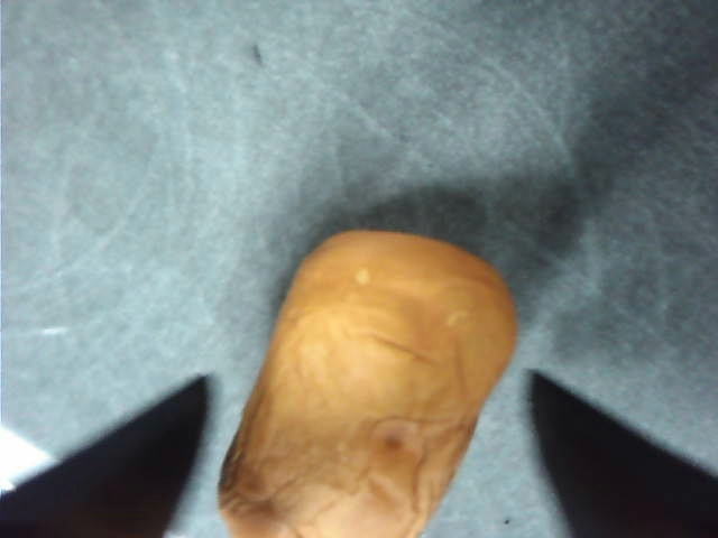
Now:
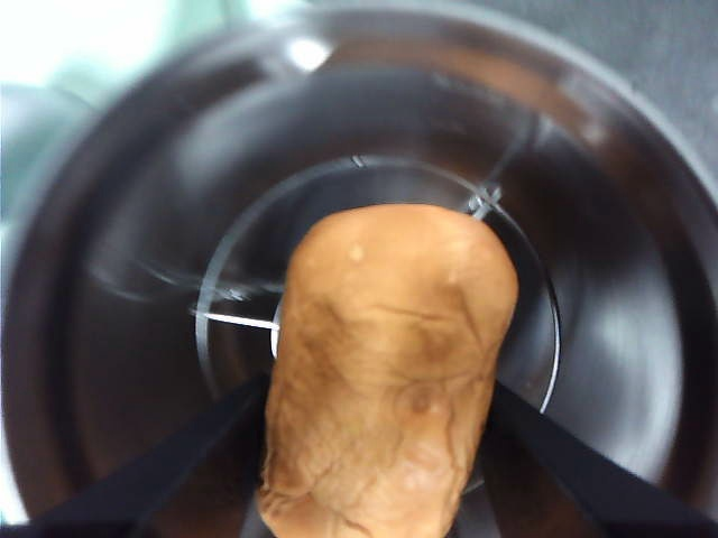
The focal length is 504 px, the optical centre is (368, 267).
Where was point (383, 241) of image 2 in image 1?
moved
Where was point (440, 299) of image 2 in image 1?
moved
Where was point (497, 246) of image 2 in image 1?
moved
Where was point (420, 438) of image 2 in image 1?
moved
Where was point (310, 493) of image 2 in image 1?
moved
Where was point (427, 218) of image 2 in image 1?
moved
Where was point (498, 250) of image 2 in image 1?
moved
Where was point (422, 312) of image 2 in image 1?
moved
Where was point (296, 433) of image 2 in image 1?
moved
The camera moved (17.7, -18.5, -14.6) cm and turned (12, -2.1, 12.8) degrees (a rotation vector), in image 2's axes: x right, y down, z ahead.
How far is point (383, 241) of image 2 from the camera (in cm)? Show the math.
In image 1: it moved, so can't triangulate
Depth ≈ 9.1 cm
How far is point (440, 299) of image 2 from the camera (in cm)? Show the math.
In image 1: it moved, so can't triangulate
Depth ≈ 8.7 cm
